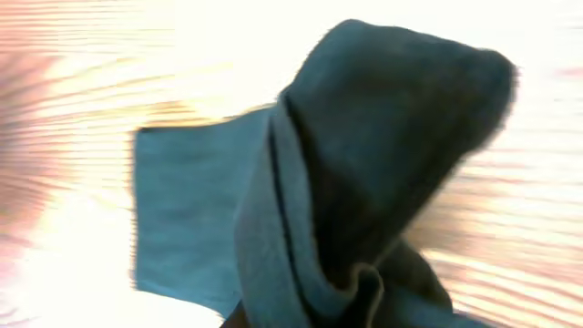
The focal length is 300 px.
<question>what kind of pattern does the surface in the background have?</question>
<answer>streaky wood-like grain</answer>
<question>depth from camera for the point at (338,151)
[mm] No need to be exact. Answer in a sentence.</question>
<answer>It's roughly 174 mm from the lens.</answer>
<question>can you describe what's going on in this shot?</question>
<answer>a dark bluish piece of fabric is bunched and folded up, filling much of the middle of the view. behind it is a pale, light brown surface with streaky grain, washed out by bright light in places. the whole picture is pretty blurry.</answer>
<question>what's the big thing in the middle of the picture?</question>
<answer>a dark piece of cloth</answer>
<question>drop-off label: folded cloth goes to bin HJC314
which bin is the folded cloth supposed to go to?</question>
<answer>it's supposed to go to bin HJC314.</answer>
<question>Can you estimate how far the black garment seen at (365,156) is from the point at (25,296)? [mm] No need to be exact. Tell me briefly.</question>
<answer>Around 408 mm.</answer>
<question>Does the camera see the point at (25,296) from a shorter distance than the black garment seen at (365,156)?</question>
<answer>no</answer>
